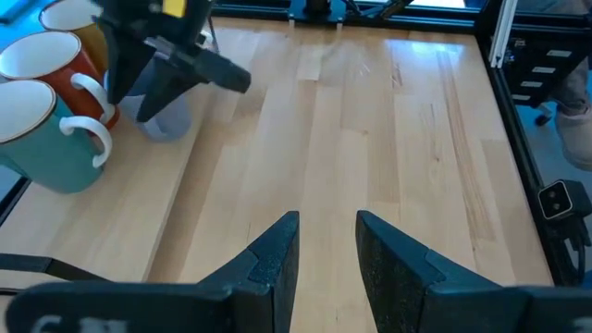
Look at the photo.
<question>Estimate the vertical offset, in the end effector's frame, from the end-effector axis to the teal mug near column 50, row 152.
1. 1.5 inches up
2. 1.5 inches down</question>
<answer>2.</answer>
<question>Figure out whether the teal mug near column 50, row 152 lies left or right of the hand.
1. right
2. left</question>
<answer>2.</answer>
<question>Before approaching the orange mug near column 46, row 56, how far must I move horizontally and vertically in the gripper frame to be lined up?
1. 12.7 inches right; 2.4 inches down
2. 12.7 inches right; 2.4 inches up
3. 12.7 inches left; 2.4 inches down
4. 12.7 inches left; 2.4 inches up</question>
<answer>4.</answer>
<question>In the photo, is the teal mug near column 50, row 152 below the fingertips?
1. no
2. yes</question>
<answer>1.</answer>
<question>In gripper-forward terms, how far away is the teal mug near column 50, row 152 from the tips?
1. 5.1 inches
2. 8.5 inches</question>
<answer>2.</answer>
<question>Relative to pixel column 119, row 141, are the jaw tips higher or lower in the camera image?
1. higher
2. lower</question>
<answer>2.</answer>
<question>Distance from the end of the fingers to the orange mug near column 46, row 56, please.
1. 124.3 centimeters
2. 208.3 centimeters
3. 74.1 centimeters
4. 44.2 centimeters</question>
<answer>4.</answer>
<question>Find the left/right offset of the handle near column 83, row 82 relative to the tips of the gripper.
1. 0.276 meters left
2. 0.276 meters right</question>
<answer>1.</answer>
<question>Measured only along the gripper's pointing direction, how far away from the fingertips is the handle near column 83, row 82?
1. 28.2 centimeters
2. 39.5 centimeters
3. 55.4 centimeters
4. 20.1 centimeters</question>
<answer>1.</answer>
